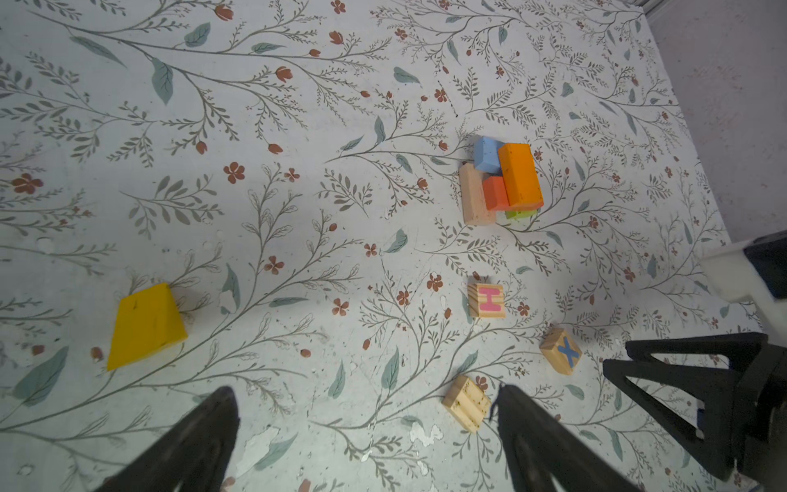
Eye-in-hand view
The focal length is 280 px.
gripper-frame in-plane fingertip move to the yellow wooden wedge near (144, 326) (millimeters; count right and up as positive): -135, -29
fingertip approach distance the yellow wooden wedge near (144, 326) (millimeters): 69
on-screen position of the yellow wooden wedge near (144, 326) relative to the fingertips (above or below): above
